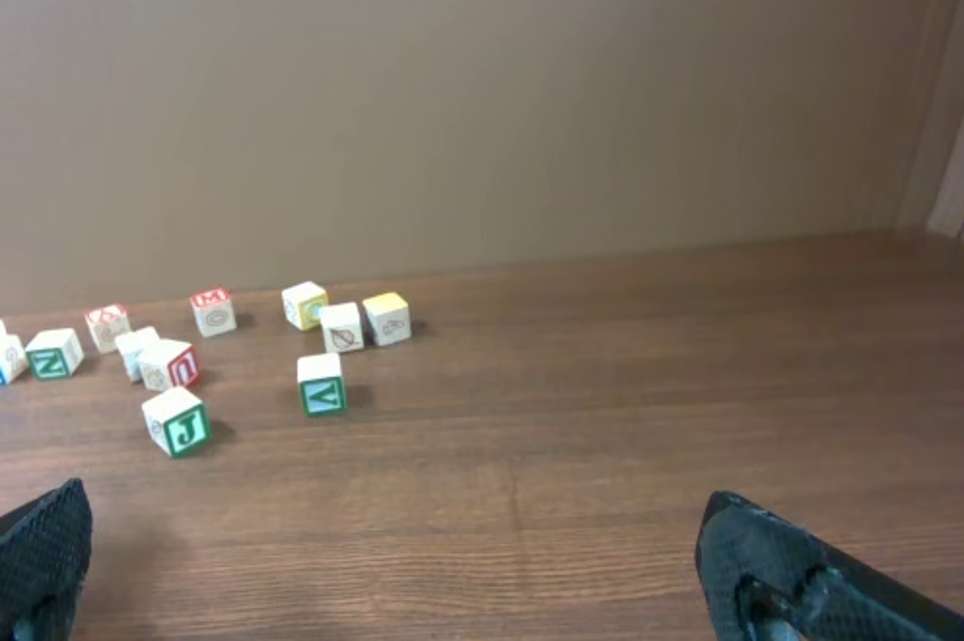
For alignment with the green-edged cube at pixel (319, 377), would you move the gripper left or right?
Left.
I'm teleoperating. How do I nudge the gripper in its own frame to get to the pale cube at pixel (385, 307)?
It's 1 centimeter left, 16 centimeters down and 39 centimeters forward in the gripper's frame.
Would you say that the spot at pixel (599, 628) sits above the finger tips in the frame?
No.
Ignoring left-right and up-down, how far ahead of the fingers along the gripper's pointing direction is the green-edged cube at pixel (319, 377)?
Approximately 29 centimeters.
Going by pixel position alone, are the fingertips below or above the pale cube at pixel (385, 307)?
The fingertips appear below the pale cube at pixel (385, 307) in the picture.
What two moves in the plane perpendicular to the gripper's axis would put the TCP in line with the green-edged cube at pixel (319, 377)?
Move 5 centimeters left and 16 centimeters down.
